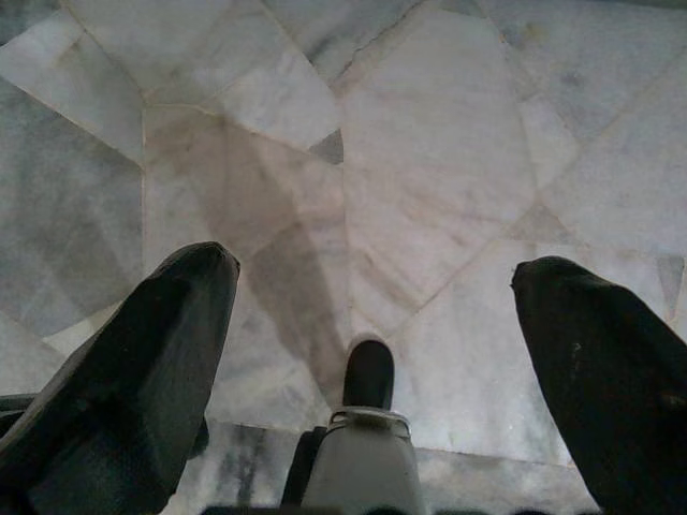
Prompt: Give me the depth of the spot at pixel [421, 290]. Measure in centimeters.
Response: approx. 65.8 cm

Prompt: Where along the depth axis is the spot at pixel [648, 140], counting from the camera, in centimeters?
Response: approx. 66.2 cm

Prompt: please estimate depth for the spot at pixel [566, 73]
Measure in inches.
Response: approx. 26.6 in

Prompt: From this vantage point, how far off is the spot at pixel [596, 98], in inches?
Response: approx. 26.4 in

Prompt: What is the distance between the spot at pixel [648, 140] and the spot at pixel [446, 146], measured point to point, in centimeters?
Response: approx. 30.8 cm

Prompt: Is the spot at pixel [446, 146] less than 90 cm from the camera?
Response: yes

